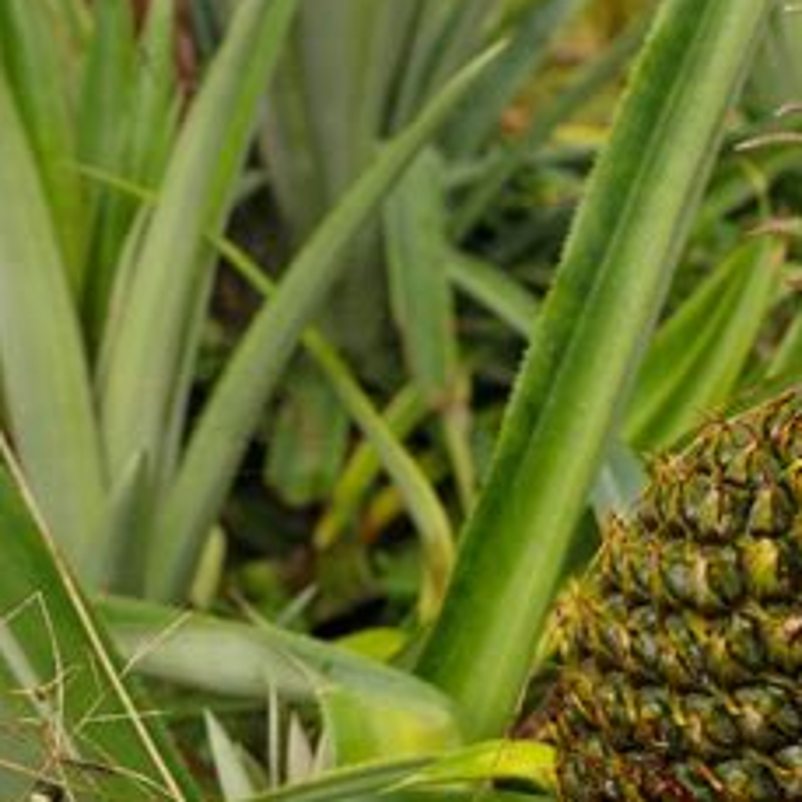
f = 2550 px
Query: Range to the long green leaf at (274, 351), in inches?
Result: 43.8 inches
